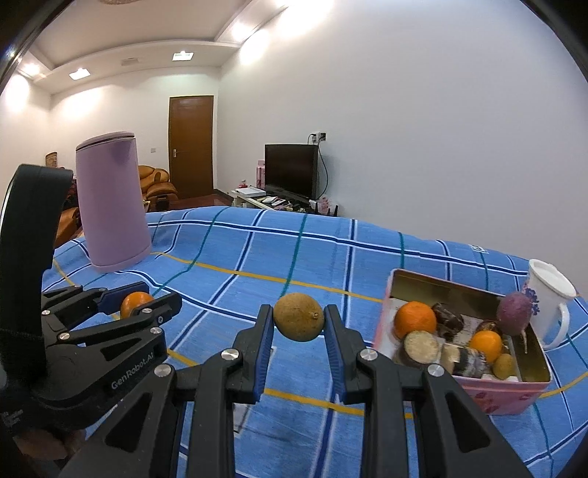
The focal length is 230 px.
Where along the depth axis is the brown-green round fruit @ (298,317), counting from the camera? Answer: ~10.8 cm
Determine whether pixel (388,263) is positioned at a distance of less than 47 cm from the camera. Reply YES or NO. Answer: YES
What is the depth value of pixel (240,213)? Answer: ~38.5 cm
Which one is deeper in the image, pixel (400,217) or pixel (194,229)? Answer: pixel (400,217)
What's the 3D distance the brown-green round fruit @ (298,317) to pixel (240,213)? Answer: ~31.2 cm
For the log: distance between pixel (441,110) and pixel (400,217)? Answer: ~73.1 cm
Quick check: how far is pixel (427,284) from pixel (388,263)? Answer: ~7.1 cm
